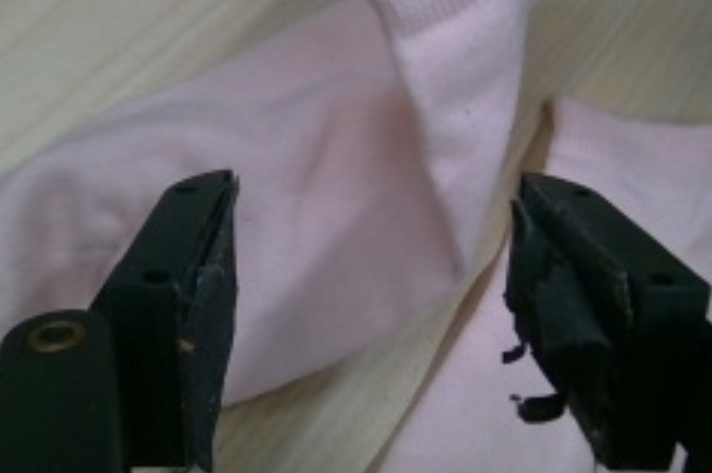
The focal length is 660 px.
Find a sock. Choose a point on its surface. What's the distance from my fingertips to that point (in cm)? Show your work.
Where the fingertips would meet: at (374, 235), depth: about 11.4 cm
Sock: at (356, 116), depth: about 15.7 cm
Forward = object depth - fingertip depth = 15.7 - 11.4 = 4.3 cm
Right of the fingertips: about -0.1 cm
Down from the fingertips: about -2.5 cm
Total distance = sqrt(forward^2 + right^2 + down^2) = sqrt(4.3^2 + (-0.1)^2 + (-2.5)^2) = 5.0 cm
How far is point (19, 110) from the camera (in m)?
0.148
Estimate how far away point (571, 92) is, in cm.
18.3
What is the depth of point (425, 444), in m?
0.136
